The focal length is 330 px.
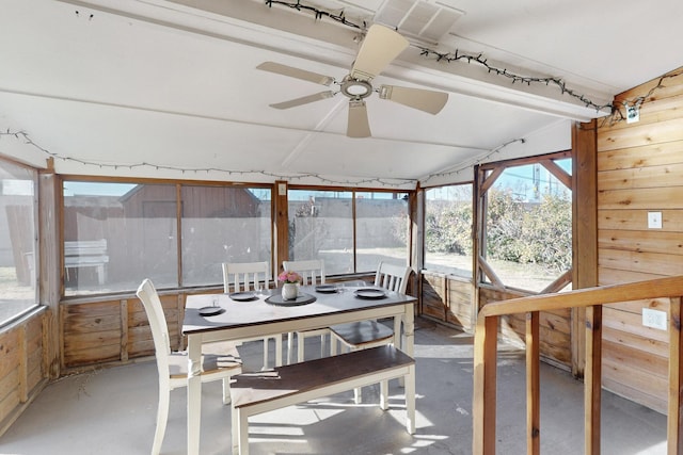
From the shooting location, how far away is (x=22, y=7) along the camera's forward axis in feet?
4.86

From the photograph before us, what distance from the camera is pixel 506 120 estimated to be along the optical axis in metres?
3.25

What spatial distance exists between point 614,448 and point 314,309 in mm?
2178

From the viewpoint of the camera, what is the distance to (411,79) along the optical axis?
2.05 m

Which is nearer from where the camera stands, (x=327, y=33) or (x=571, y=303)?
(x=571, y=303)

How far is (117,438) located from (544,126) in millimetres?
4585

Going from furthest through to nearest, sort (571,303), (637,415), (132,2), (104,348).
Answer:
1. (104,348)
2. (637,415)
3. (132,2)
4. (571,303)

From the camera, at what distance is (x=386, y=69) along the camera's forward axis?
1949 mm

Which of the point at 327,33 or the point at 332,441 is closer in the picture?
the point at 327,33

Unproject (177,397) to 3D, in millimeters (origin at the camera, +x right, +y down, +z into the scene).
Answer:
(-1399, 1458, 2822)

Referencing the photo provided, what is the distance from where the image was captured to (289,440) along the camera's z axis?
7.50 ft

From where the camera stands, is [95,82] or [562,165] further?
[562,165]

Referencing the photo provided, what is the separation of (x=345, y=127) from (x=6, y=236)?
2860mm

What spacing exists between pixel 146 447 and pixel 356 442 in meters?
1.40

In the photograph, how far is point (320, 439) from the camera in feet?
7.50

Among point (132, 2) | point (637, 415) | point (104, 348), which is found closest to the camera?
point (132, 2)

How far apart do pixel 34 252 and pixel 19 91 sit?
157cm

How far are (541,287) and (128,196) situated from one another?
4.60m

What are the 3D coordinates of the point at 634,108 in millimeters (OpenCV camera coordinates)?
(2411, -984, 2721)

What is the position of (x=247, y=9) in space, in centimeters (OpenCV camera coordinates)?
(-42, -98, 148)

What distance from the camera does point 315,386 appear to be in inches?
81.9

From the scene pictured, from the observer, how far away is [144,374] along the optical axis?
321 cm

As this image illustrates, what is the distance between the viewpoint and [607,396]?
2.81m
